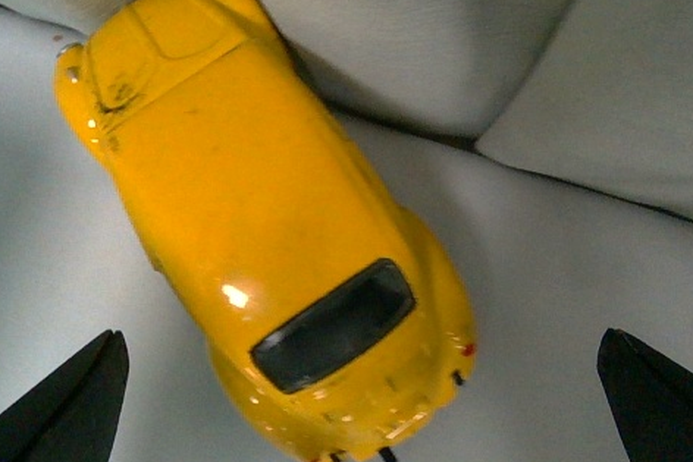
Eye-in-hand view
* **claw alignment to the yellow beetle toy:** left: 0.013 m and up: 0.020 m
